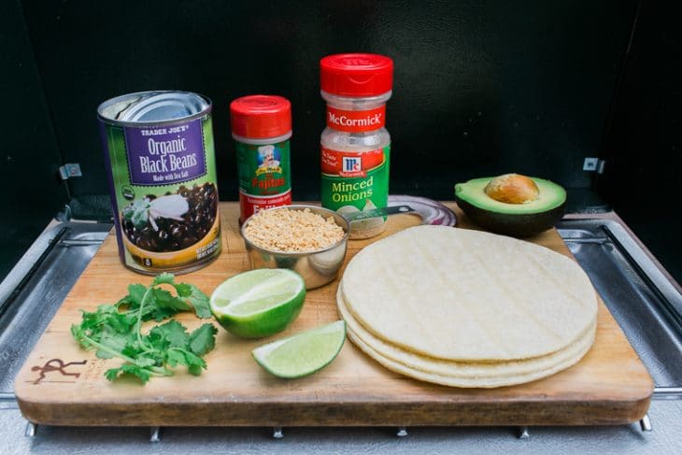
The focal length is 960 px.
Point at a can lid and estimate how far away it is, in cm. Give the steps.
Location: (153, 106)
Endpoints: (97, 110), (209, 103)
Size in pixels = √((209 − 97)² + (110 − 103)²) = 112 px
Real size ≈ 7.4 cm
Distance = focal length × real size / size in pixels = 960 × 7.4 / 112 = 63.4 cm
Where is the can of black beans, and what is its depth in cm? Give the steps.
Location: (163, 180)
Endpoints: (149, 92), (174, 272)
Size in pixels = √((174 − 149)² + (272 − 92)²) = 182 px
Real size ≈ 12.0 cm
Distance = focal length × real size / size in pixels = 960 × 12.0 / 182 = 63.3 cm
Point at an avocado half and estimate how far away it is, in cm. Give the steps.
Location: (512, 212)
Endpoints: (457, 203), (563, 212)
Size in pixels = √((563 − 457)² + (212 − 203)²) = 106 px
Real size ≈ 7.6 cm
Distance = focal length × real size / size in pixels = 960 × 7.6 / 106 = 68.8 cm
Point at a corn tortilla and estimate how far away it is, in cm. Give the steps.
Location: (467, 367)
Endpoints: (351, 337), (581, 356)
Size in pixels = √((581 − 351)² + (356 − 337)²) = 231 px
Real size ≈ 13.3 cm
Distance = focal length × real size / size in pixels = 960 × 13.3 / 231 = 55.3 cm
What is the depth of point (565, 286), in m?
0.61
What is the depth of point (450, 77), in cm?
72.3
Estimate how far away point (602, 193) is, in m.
0.77
